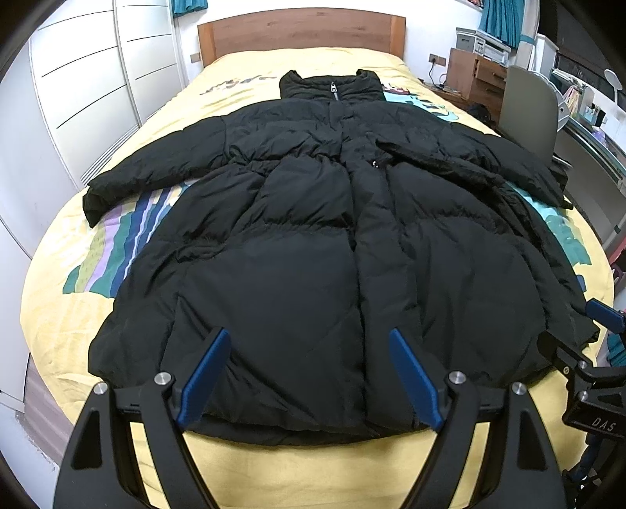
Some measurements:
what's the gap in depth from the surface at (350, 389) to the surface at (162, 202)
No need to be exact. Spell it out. twenty centimetres
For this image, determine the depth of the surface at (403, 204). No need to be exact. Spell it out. twenty-four centimetres
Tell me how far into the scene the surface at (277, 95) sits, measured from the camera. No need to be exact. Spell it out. sixty-eight centimetres
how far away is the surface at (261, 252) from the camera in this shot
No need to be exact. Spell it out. twenty-two centimetres
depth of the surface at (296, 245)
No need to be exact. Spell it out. twenty-two centimetres
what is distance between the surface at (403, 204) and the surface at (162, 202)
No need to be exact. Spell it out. thirty-eight centimetres
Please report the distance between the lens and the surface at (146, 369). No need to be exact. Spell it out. fourteen centimetres
